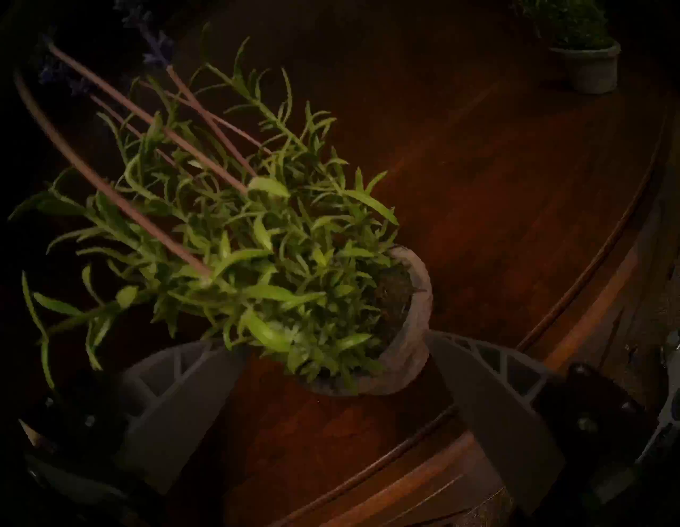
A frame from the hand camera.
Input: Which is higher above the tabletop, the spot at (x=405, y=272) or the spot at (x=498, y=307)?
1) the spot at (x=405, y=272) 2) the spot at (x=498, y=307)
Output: 1)
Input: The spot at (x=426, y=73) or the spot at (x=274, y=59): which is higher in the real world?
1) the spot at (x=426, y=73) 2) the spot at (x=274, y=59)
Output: 2)
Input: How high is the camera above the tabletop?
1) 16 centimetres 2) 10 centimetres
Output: 1)
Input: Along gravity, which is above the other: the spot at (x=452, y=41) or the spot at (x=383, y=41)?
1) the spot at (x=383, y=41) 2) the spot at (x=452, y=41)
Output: 1)
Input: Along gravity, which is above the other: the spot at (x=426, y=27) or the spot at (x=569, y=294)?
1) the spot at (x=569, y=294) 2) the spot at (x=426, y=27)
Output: 2)
